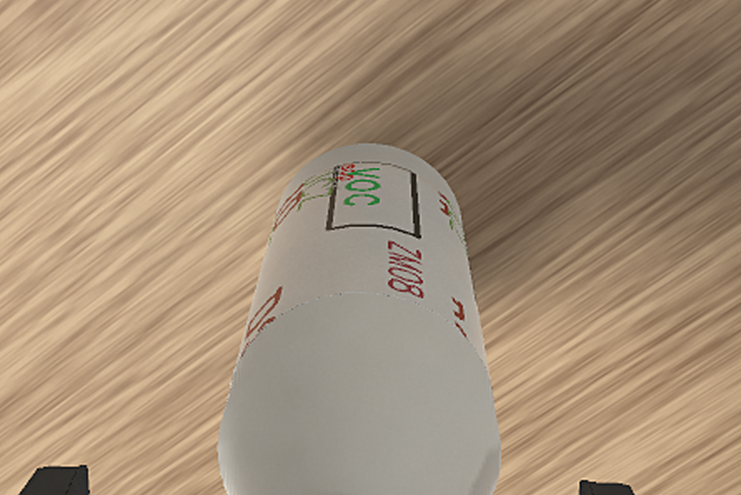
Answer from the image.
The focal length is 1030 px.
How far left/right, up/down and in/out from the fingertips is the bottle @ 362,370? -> 4 mm right, 13 mm up and 13 mm forward
